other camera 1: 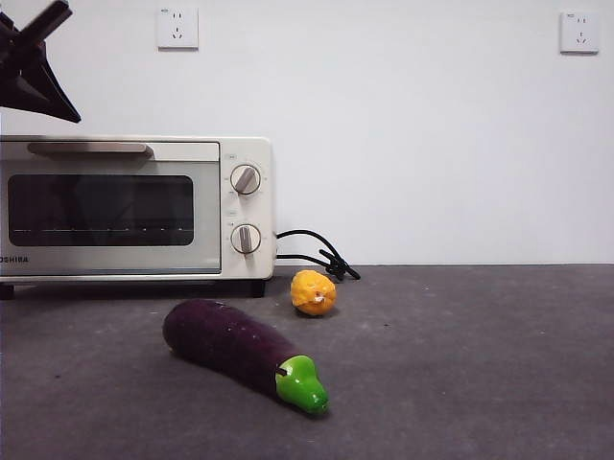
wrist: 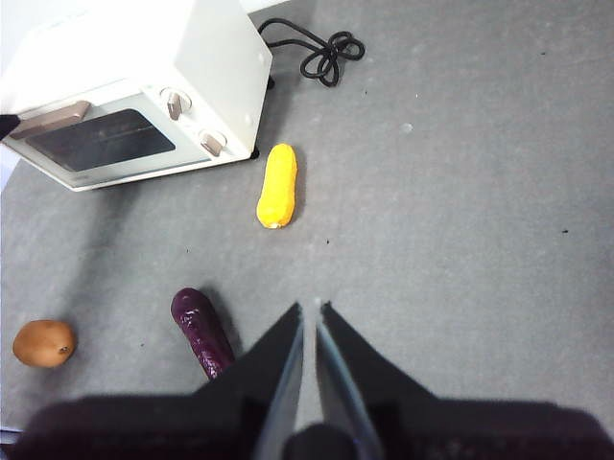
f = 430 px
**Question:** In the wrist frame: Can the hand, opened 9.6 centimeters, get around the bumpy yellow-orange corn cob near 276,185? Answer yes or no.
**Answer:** yes

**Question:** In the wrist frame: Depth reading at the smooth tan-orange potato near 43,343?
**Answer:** 56 centimeters

